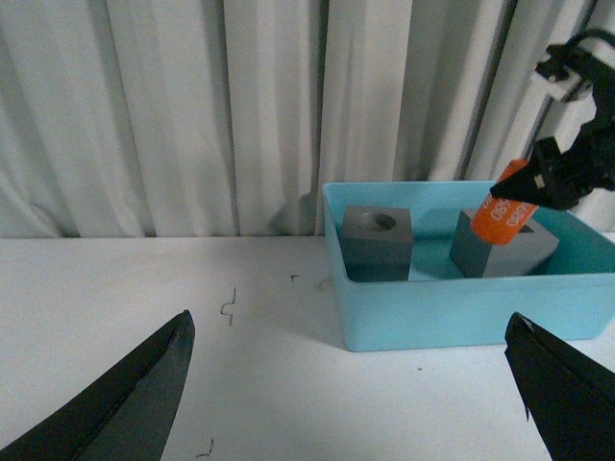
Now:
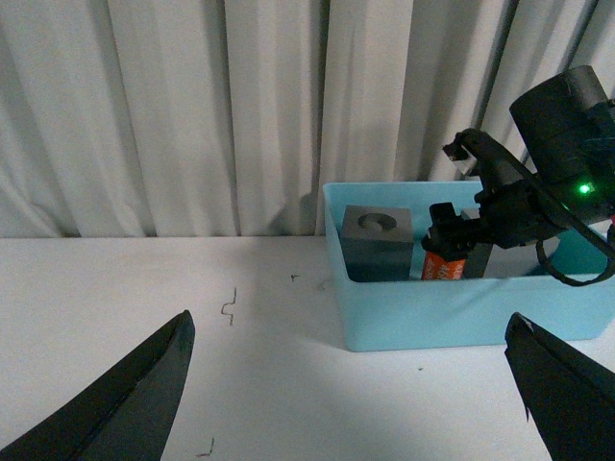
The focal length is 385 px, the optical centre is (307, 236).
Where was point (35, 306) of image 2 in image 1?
[34, 307]
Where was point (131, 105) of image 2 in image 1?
[130, 105]
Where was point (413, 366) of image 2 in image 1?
[413, 366]
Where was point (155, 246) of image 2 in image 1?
[154, 246]
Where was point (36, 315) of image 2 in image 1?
[35, 316]
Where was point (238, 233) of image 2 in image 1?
[238, 233]
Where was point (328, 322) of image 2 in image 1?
[327, 322]
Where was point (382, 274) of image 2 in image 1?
[382, 274]
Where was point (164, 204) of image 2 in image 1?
[164, 204]
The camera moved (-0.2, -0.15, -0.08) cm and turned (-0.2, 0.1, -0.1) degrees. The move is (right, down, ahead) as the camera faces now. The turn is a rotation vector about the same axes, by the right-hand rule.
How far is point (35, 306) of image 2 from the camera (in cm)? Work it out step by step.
In image 1: (34, 307)
Lens distortion: small
With the camera's turn undone = (34, 307) rotated by (0.2, -0.1, 0.1) degrees = (33, 305)
Disparity in x = 33 − 35 = -2 px, too small to triangulate
Depth ≈ 48.8 cm
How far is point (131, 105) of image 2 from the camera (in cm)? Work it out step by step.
In image 1: (130, 105)
Lens distortion: small
With the camera's turn undone = (130, 105) rotated by (0.2, -0.1, 0.1) degrees = (129, 103)
Disparity in x = 129 − 131 = -2 px, too small to triangulate
Depth ≈ 50.4 cm
